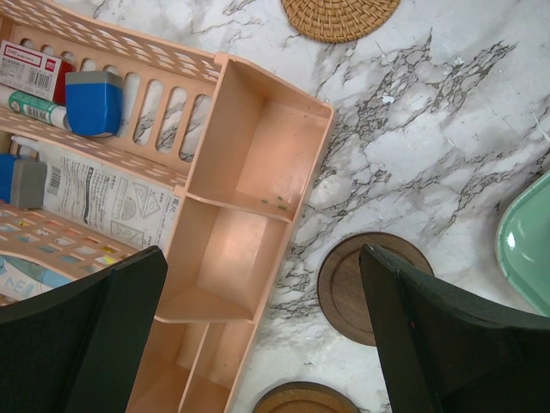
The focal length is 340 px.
Q: What's the remaining forward stroke to the orange slotted desk organizer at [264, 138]?
A: 14.0 centimeters
Q: What's the remaining forward stroke to the woven coaster at [325, 21]?
A: 19.5 centimeters
Q: Distance of the mid-brown round wooden coaster at [298, 396] from the gripper fingertips?
A: 18.4 centimeters
Q: do i go right to grab the woven coaster at [325, 21]?
A: Yes
